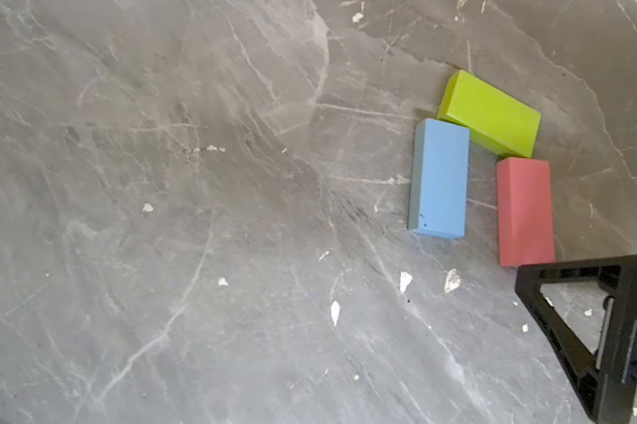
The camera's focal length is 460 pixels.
With pixel x increasing to the right, is the image centre's x minus the green block seen at (478, 106)'s x-coordinate positive or negative?
Answer:
Negative.
If this image were split down the middle into two tiles, which tile would lack the pink block seen at (524, 174), left or right?
Answer:
Left.
Pushing it away from the image centre, which direction does the pink block seen at (524, 174) go: left or right?
Answer:
Right.
